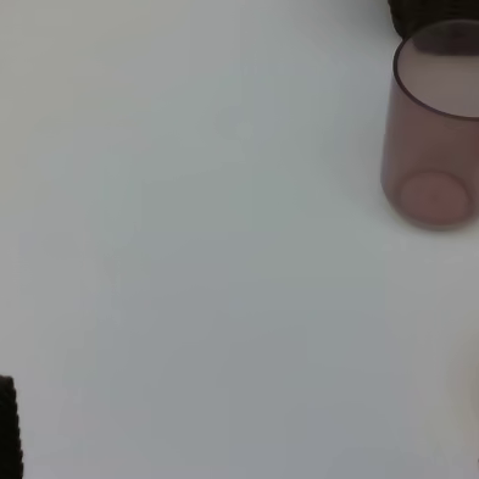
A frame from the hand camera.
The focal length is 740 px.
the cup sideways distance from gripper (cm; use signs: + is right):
+11
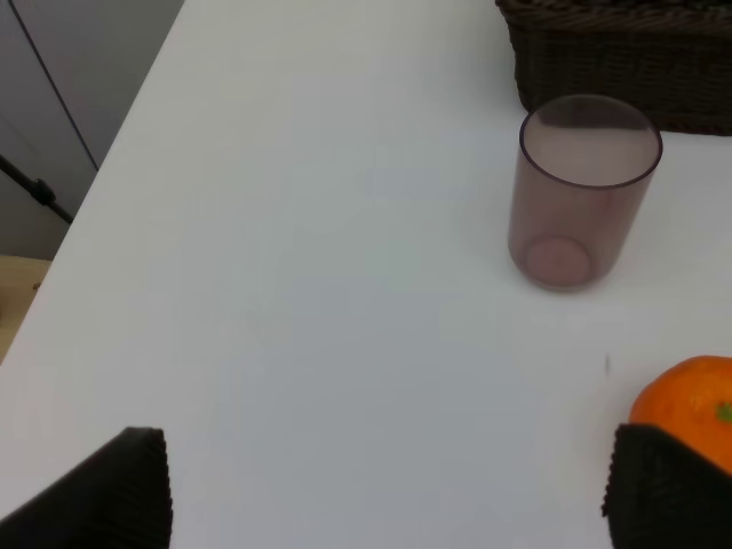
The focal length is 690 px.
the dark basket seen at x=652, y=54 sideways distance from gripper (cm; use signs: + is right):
+15
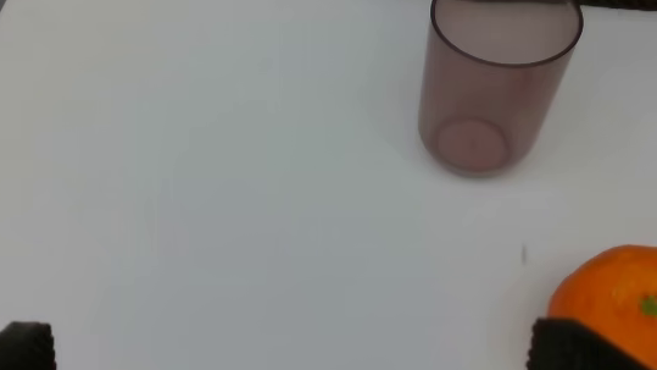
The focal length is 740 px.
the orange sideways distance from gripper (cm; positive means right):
+13
